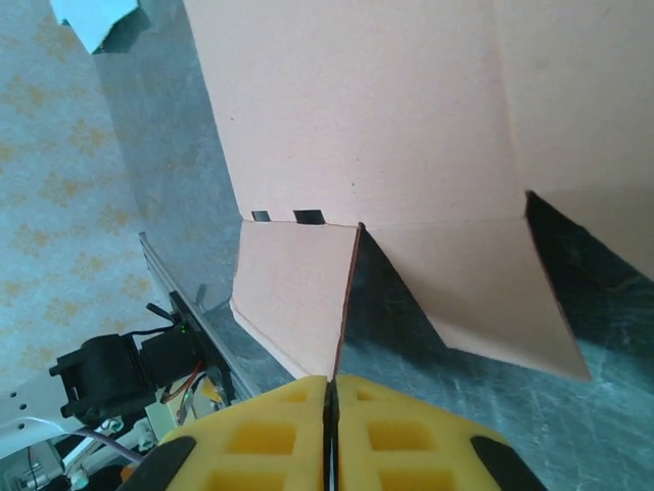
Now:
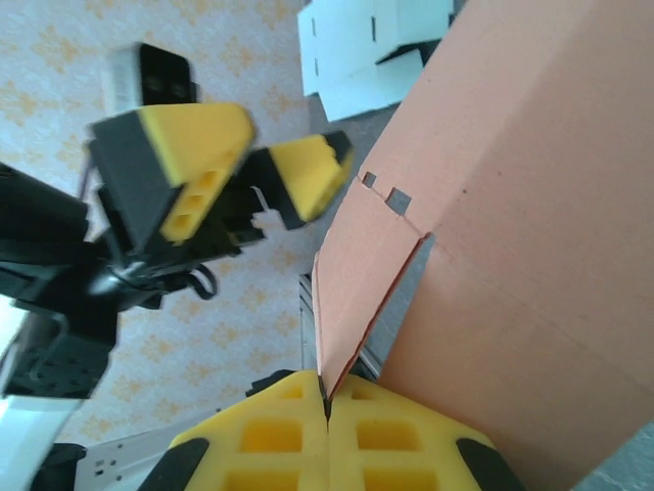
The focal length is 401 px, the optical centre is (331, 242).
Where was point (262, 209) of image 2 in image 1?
out of view
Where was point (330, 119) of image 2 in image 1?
[90, 51]
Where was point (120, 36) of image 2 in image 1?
out of view
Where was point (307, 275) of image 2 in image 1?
[146, 233]
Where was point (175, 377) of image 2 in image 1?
[11, 367]
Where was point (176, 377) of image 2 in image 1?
[12, 367]
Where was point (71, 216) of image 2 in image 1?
moved
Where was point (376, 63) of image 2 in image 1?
out of view
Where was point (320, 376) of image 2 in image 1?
on the gripper
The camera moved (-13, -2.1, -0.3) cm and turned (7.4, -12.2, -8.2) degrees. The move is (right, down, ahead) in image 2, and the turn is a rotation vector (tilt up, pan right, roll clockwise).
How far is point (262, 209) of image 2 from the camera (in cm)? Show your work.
Match in image 1: out of view, so can't triangulate
Depth by eye ~ 27.9 cm
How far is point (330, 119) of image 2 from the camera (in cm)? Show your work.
Match in image 1: (90, 51)
Lens distortion: small
Without the rotation = (90, 51) rotated by (-7.4, 12.2, 8.2) degrees = (224, 102)
Disparity in x = 224 - 330 = -106 px
Pixels from centre = 224 - 331 = -107 px
Depth = (focal length * move right - pixels from centre * move ahead) / disparity = (401 * (-13) - (-107) * (-0.3)) / (-106) = (-5213 - 32.1) / (-106) = -5245.1 / (-106) = 49.5 cm
